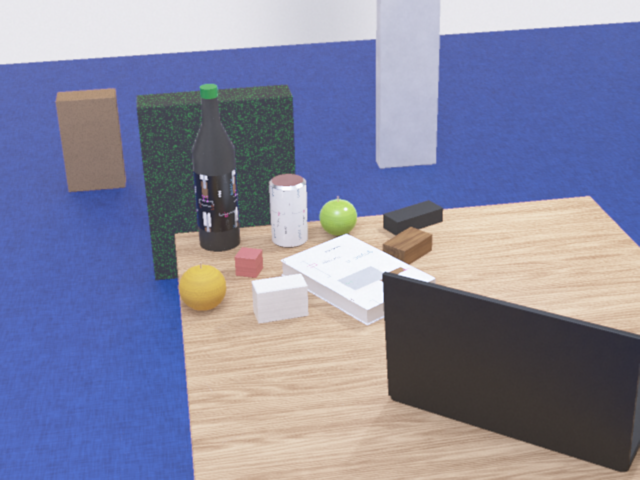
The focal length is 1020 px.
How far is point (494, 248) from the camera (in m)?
1.850
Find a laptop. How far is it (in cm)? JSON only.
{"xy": [514, 370], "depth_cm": 129.6}
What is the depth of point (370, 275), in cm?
170.9
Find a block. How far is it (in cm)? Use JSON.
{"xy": [409, 245], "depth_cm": 179.5}
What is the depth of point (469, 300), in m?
1.277
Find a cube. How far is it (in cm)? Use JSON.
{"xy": [249, 262], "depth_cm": 175.9}
